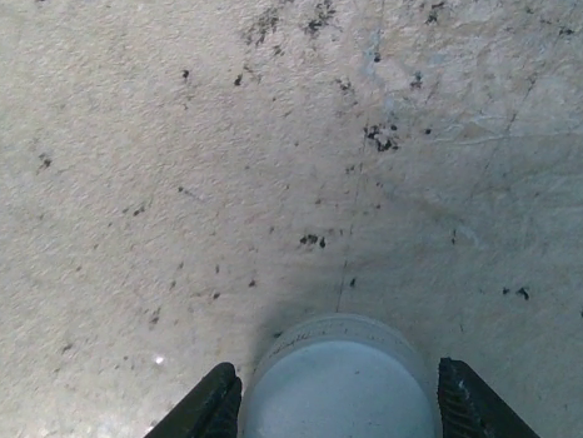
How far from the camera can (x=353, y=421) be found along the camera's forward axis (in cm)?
9.0

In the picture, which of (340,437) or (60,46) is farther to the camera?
(60,46)

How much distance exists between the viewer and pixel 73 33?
0.369 ft

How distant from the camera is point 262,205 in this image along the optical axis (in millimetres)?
106

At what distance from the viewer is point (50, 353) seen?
0.367 feet

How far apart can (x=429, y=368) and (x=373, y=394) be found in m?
0.017

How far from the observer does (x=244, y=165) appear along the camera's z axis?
0.349 feet

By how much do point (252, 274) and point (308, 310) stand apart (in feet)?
0.047

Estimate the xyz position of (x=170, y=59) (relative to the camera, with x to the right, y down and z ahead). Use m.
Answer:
(-0.026, -0.035, 0.109)

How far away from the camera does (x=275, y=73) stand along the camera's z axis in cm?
10.6

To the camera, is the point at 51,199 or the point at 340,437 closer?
the point at 340,437

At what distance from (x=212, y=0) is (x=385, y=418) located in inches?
3.67

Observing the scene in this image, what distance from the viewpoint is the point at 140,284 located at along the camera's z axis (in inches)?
4.30

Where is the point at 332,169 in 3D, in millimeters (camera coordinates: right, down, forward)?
(9, -10, 104)

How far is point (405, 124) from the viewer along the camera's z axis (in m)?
0.102
